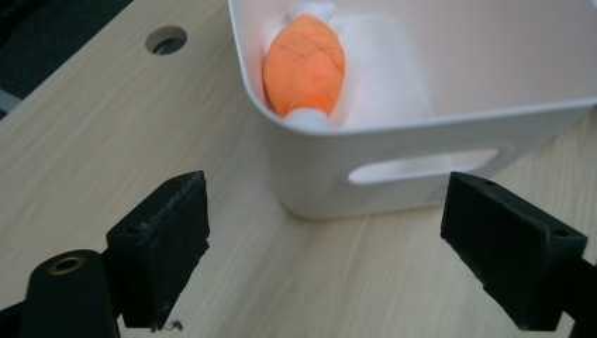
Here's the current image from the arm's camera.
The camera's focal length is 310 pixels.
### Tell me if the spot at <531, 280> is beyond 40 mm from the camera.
yes

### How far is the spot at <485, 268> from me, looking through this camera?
roughly 8.0 cm

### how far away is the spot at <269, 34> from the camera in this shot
roughly 33.0 cm

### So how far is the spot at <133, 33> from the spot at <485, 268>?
roughly 41.9 cm

